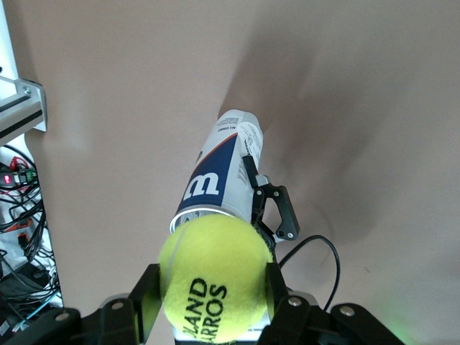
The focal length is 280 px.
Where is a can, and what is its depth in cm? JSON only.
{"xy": [219, 188], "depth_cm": 24.0}
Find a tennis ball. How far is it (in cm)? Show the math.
Position in the image: (214, 258)
Edge pixels: (160, 271), (264, 284)
Size in the image = √((264 - 160)² + (284 - 271)²) = 105 px
Physical size ≈ 5.4 cm
Depth = focal length · physical size / size in the image = 280 · 5.4 / 105 = 14.4 cm
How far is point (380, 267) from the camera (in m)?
0.541
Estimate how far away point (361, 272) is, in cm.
55.8
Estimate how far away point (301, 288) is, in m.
0.623
